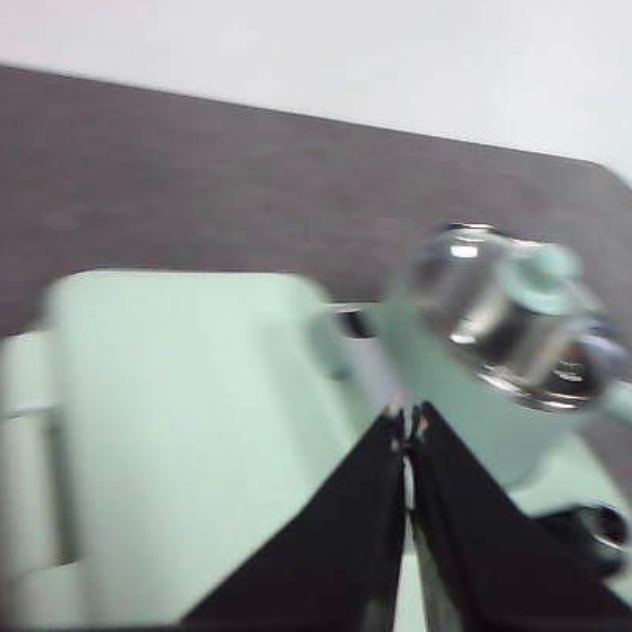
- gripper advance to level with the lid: 293 mm
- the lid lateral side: right
